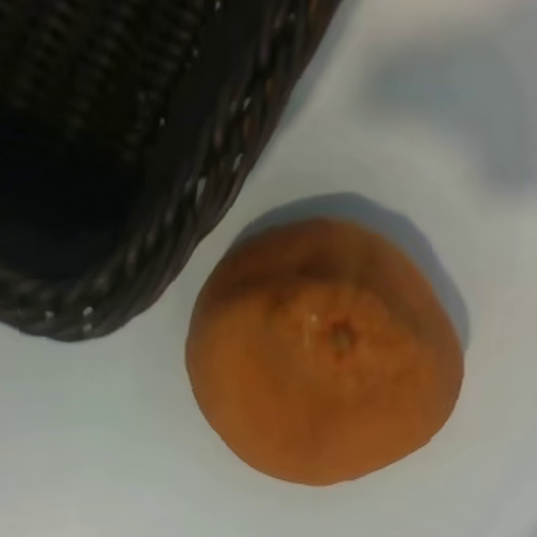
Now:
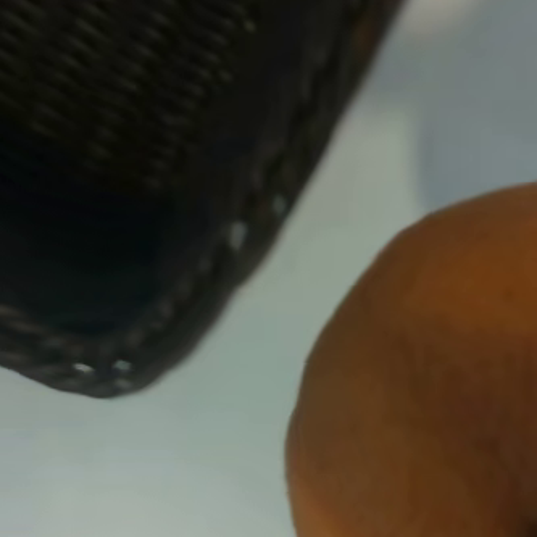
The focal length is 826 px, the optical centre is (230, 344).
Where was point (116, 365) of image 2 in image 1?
[84, 311]
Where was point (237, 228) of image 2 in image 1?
[200, 184]
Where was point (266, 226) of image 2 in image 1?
[227, 181]
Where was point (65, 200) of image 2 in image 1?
[42, 171]
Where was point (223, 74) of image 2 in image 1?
[194, 51]
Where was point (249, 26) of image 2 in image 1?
[218, 6]
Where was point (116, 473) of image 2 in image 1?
[91, 435]
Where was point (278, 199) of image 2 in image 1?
[238, 157]
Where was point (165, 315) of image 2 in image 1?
[130, 263]
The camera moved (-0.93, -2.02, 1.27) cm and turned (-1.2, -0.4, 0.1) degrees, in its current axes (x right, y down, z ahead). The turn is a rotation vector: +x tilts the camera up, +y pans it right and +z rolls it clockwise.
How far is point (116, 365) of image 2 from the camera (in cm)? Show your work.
Same point in image 1: (84, 311)
Lens distortion: small
Without the rotation = (84, 311) rotated by (1.2, 0.4, -0.1) degrees = (90, 294)
Parallax in y = 294 - 365 = -71 px
Pixels from centre = 294 - 344 = -50 px
Depth = (focal length * move down - pixels from centre * move ahead) / parallax = (826 * (-2.02) - (-50) * 1.27) / (-71) = (-1668.52 - (-63.5)) / (-71) = -1605.02 / (-71) = 22.6 cm
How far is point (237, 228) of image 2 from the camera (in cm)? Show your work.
Same point in image 1: (200, 184)
Lens distortion: small
Without the rotation = (200, 184) rotated by (1.2, 0.4, -0.1) degrees = (205, 166)
Parallax in y = 166 - 228 = -62 px
Pixels from centre = 166 - 344 = -178 px
Depth = (focal length * move down - pixels from centre * move ahead) / parallax = (826 * (-2.02) - (-178) * 1.27) / (-62) = (-1668.52 - (-226.06)) / (-62) = -1442.46 / (-62) = 23.3 cm
